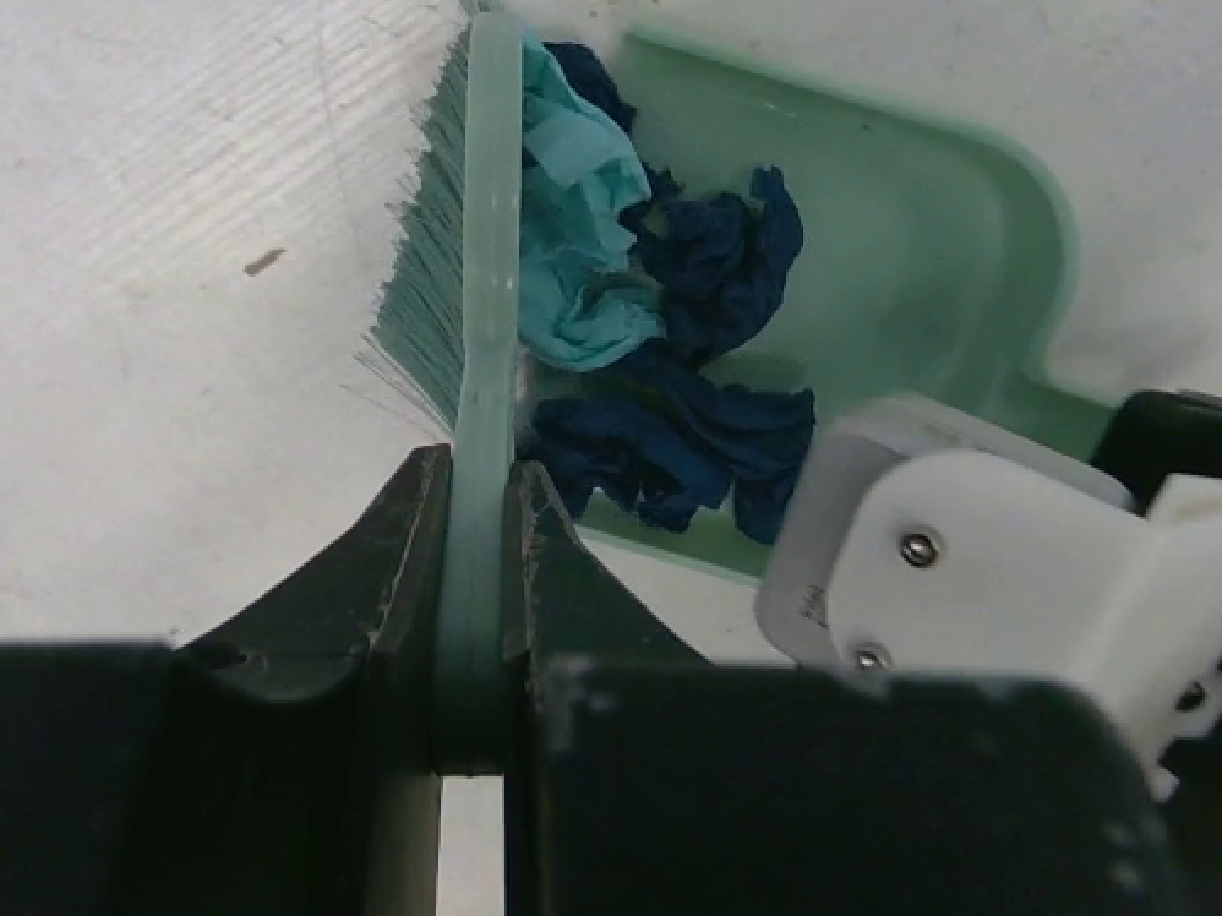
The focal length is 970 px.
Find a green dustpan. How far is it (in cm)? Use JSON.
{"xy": [929, 282], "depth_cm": 28.1}
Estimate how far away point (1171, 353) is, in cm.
29.1
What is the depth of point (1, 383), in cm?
27.7
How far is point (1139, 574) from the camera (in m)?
0.117
